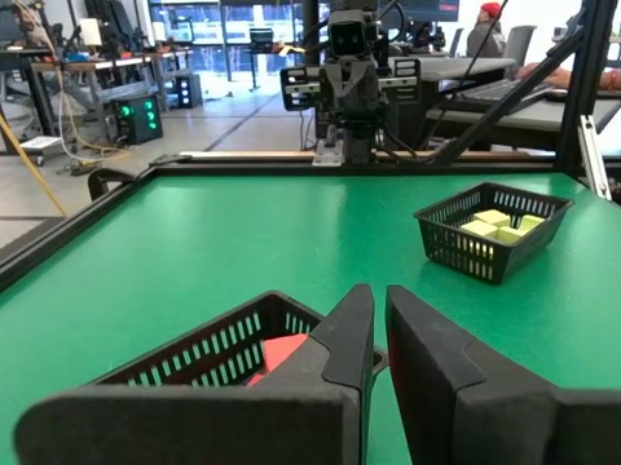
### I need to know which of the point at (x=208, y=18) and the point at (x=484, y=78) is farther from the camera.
the point at (x=208, y=18)

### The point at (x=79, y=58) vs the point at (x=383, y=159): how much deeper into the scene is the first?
3482 mm

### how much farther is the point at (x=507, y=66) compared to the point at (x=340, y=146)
431 mm

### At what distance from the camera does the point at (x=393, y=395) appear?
285 mm

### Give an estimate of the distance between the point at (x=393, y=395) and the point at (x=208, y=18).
5567 mm

